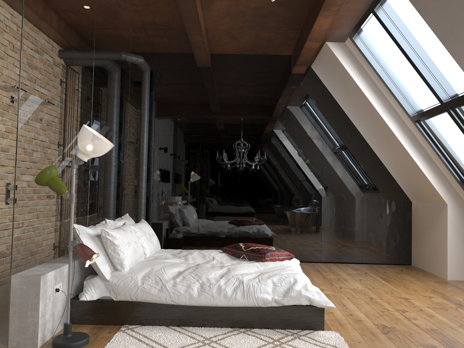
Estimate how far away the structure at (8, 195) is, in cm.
457.5
